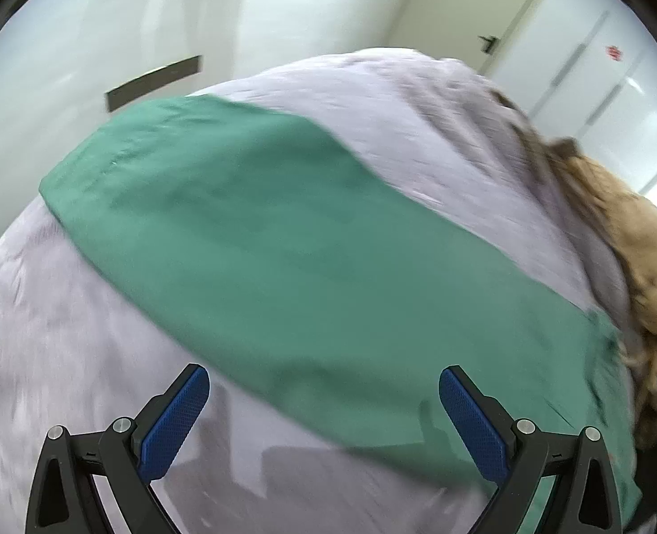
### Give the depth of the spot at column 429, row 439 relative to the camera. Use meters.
The camera is 0.135 m from the spot at column 429, row 439.

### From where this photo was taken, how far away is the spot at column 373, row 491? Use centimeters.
That's 11.3 cm.

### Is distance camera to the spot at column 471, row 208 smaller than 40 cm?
Yes.

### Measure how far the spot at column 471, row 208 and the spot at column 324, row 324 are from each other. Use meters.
Best guess: 0.219 m.

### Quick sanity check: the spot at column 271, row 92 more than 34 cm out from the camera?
No.

